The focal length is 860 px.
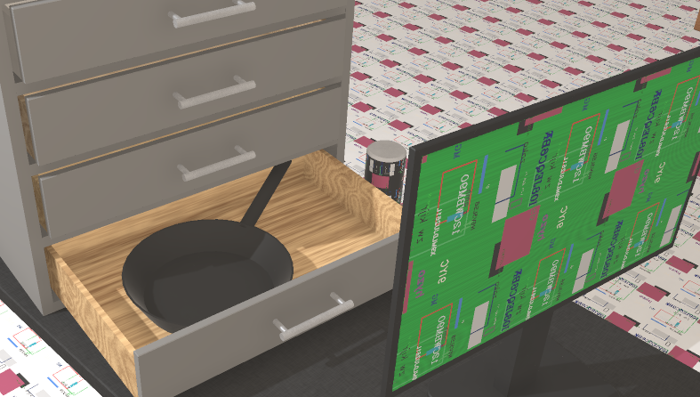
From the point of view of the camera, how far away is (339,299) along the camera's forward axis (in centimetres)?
117.6

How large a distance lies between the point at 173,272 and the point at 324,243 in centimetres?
23.9

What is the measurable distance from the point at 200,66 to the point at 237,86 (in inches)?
2.20

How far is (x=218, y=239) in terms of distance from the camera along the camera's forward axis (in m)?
1.318

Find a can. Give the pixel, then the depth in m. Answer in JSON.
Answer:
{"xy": [386, 167], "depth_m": 1.391}

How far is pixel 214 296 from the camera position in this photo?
1233 mm

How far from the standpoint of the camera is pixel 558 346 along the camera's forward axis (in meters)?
1.212

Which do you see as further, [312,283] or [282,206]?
[282,206]

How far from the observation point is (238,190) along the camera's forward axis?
1.431 m

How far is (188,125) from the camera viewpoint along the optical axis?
3.980ft

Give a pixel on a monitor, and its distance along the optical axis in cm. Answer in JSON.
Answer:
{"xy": [541, 233], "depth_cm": 94.8}

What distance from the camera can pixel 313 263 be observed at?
4.320 feet

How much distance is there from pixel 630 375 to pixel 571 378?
92 millimetres

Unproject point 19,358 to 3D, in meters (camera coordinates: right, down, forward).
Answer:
(-0.757, 0.365, 1.969)

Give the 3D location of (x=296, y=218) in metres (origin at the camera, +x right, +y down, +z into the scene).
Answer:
(-0.087, 0.033, 1.410)

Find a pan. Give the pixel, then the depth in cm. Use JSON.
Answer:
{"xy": [206, 264], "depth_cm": 129.1}

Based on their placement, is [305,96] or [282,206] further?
[282,206]

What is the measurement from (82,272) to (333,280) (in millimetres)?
380

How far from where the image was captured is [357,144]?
2.850 metres

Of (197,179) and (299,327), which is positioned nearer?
(299,327)
